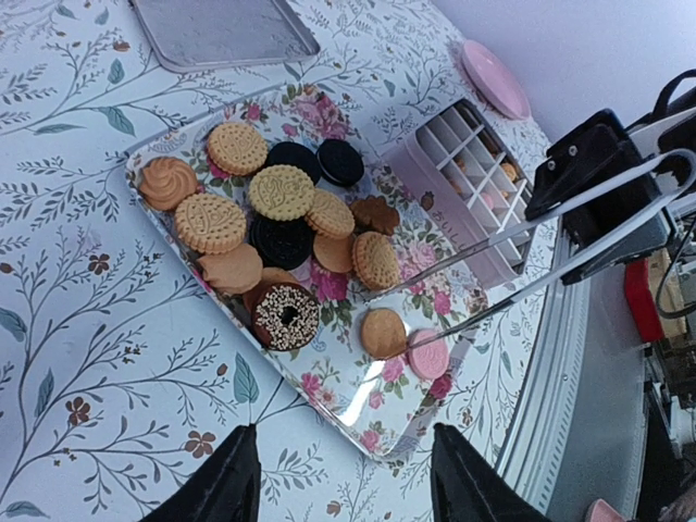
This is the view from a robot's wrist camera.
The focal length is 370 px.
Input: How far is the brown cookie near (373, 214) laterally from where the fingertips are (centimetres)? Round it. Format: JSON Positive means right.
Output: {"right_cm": 2}
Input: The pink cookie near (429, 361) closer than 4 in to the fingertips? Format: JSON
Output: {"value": false}
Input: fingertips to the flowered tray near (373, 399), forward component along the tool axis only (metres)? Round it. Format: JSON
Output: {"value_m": 0.13}
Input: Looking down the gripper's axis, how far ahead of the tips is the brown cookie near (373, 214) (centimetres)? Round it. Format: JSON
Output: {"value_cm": 24}
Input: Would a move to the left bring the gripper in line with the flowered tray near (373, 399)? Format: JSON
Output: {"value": false}
